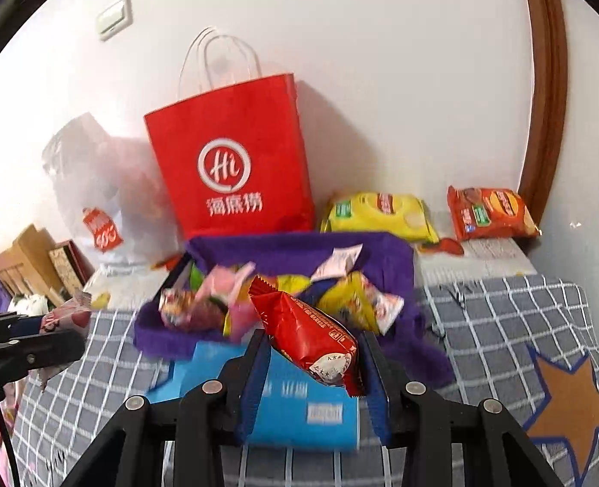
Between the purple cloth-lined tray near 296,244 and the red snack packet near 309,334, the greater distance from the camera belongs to the purple cloth-lined tray.
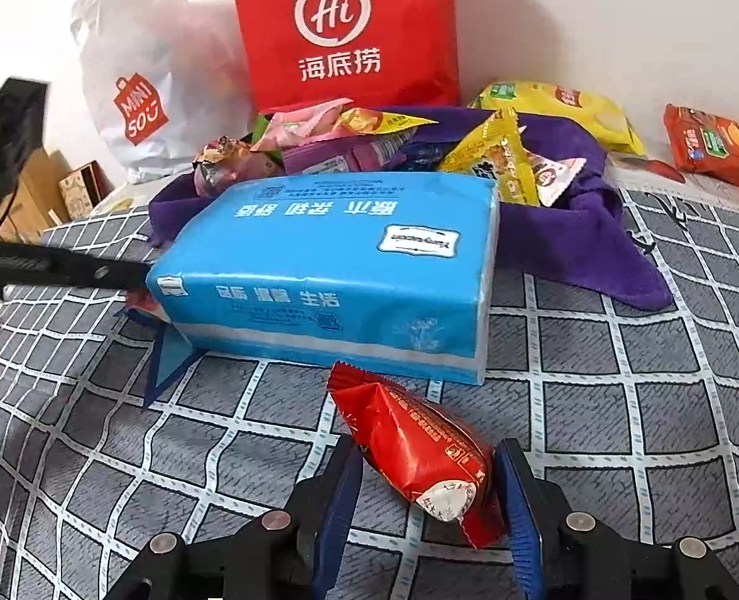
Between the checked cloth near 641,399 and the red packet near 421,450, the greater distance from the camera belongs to the checked cloth.
